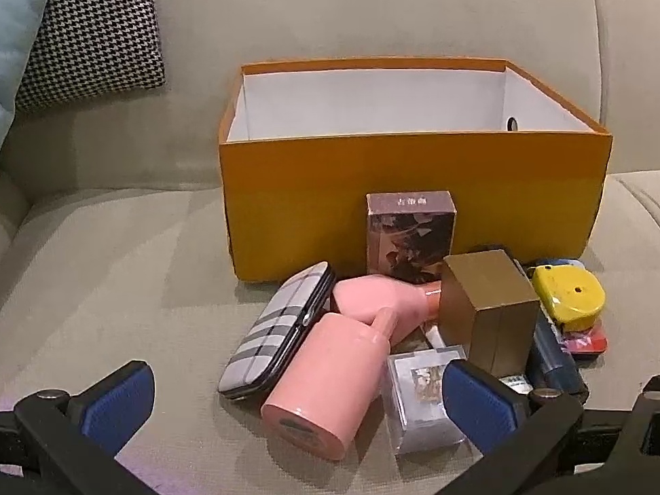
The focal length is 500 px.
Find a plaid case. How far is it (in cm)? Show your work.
Pixel: (276, 330)
Edge pixels: (232, 400), (325, 262)
Span in the image = √((325 − 232)² + (400 − 262)²) = 166 px
True span ≈ 10.4 cm
Depth = focal length × true span ÷ span in the image = 500 × 10.4 ÷ 166 = 31.3 cm
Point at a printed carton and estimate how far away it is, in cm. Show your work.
Pixel: (409, 231)
Edge pixels: (411, 193), (412, 283)
Span in the image = √((412 − 411)² + (283 − 193)²) = 90 px
True span ≈ 6.0 cm
Depth = focal length × true span ÷ span in the image = 500 × 6.0 ÷ 90 = 33.3 cm
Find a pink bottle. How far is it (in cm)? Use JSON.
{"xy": [326, 391], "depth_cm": 25.7}
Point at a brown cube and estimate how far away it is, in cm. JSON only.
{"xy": [493, 313], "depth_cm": 26.5}
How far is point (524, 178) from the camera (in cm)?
32.6
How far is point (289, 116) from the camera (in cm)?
50.4
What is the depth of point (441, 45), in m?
0.491
